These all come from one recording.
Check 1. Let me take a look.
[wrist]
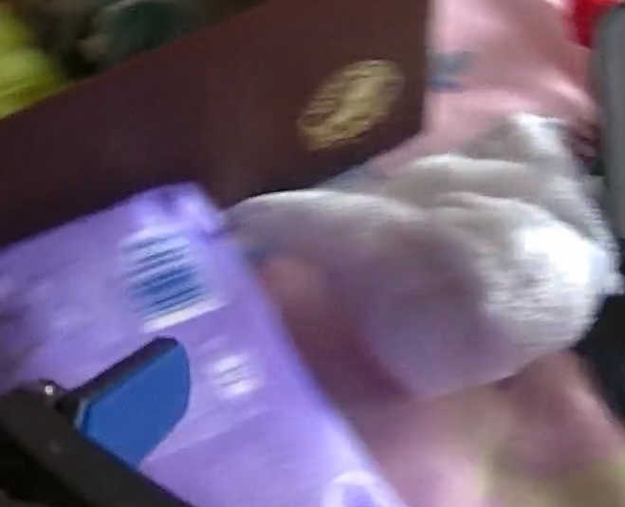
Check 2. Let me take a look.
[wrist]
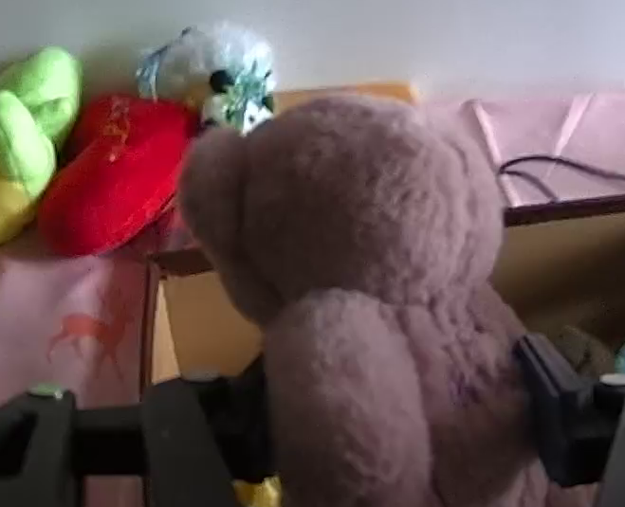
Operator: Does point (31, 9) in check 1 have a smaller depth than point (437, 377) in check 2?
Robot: No.
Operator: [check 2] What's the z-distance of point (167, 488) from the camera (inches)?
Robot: 3.0 inches.
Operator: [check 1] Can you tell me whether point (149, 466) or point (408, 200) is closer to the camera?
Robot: Point (149, 466).
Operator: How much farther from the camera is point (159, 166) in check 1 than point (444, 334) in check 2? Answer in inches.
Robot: 4.9 inches.
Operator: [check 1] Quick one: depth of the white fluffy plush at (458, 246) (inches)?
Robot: 8.6 inches.
